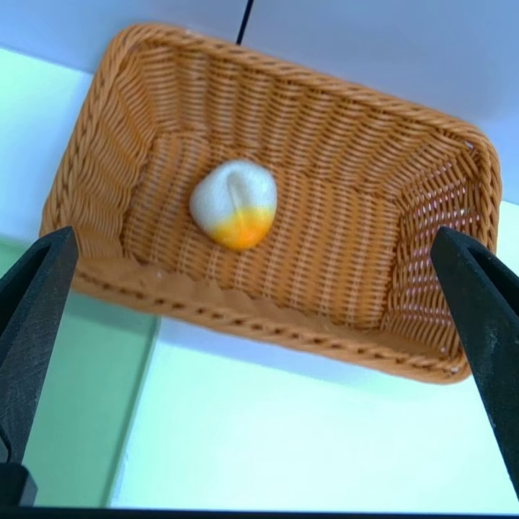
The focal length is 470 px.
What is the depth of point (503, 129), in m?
0.358
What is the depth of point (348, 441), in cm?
36.1
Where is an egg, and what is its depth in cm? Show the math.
Position in the image: (235, 195)
Edges: (207, 234), (269, 172)
Apparent span = √((269 − 207)² + (234 − 172)²) = 88 px
Physical span ≈ 6.6 cm
Distance = focal length × physical span ÷ apparent span = 470 × 6.6 ÷ 88 = 35.2 cm
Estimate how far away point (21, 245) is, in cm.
36.1
